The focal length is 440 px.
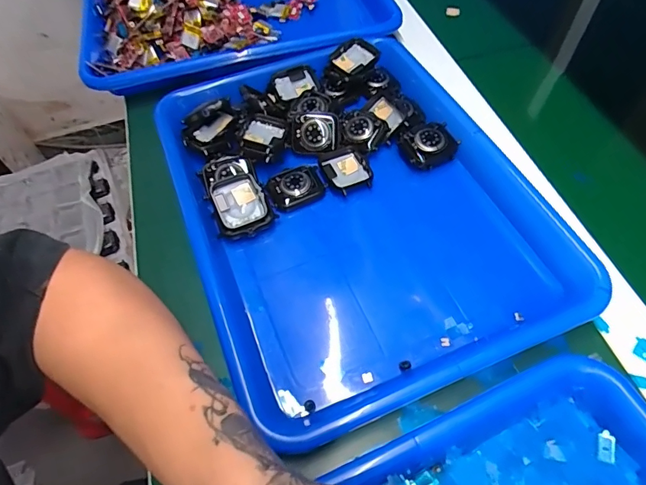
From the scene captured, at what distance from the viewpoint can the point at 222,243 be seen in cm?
33.5

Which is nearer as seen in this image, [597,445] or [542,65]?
[597,445]

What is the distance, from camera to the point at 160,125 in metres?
0.40

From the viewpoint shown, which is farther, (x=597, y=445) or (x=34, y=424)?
(x=34, y=424)

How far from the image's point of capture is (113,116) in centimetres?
137.6

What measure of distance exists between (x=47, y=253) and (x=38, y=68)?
1.30m

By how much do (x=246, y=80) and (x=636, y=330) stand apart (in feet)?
1.22

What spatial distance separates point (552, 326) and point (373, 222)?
0.477 ft

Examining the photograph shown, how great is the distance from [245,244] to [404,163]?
0.490ft

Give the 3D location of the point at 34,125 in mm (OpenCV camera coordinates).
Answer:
(-840, -340, 1269)

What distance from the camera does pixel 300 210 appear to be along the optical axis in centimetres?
35.7

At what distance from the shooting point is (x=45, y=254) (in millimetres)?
278

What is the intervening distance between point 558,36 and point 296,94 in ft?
2.07

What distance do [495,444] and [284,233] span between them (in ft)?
0.67

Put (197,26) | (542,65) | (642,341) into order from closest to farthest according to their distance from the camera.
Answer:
(642,341)
(197,26)
(542,65)

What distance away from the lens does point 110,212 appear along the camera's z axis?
0.75 metres

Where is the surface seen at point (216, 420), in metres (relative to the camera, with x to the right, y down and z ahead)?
(-0.049, 0.082, 0.200)

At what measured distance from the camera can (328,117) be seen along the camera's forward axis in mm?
369

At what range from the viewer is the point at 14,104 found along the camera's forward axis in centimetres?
121.7

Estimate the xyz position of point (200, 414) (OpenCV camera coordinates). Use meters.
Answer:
(-0.057, 0.080, 0.202)

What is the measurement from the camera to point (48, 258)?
0.906 ft

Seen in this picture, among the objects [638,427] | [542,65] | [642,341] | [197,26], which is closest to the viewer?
[638,427]

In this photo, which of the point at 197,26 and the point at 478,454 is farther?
the point at 197,26
